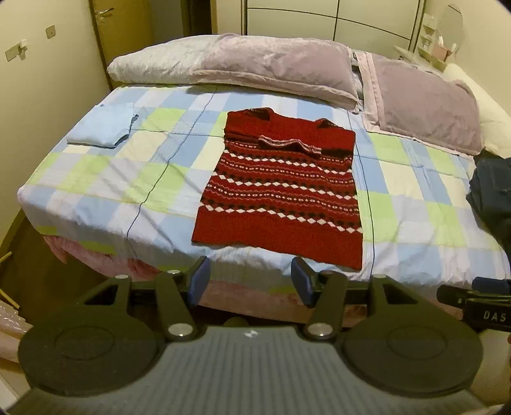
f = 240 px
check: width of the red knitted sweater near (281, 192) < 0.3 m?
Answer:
nope
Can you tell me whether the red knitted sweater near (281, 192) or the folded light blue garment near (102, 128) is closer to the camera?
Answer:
the red knitted sweater
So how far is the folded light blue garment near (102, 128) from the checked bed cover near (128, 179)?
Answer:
0.317 m
